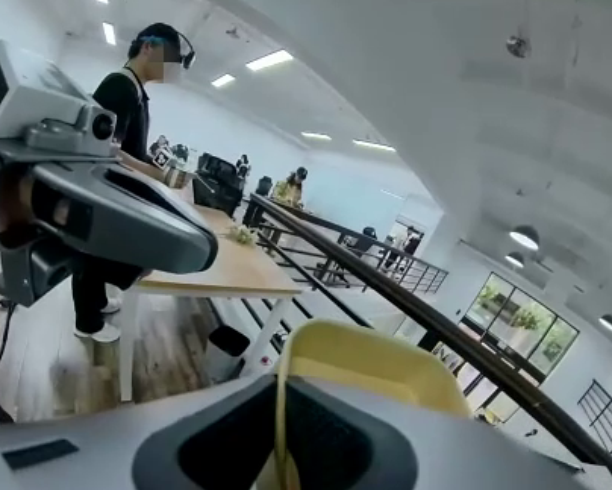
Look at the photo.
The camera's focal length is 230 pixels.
**Compute the depth of the surface at (146,285) in camera coordinates. Answer in meters. No need to be exact. Number only.**
0.6

**what is the distance from camera to the surface at (188,334) minus the distance to the surface at (147,261)
Answer in meters. No need to be exact. Number only.**
1.3

**Which one is deeper in the image, the surface at (224,194) or the surface at (128,352)?**
surface at (224,194)

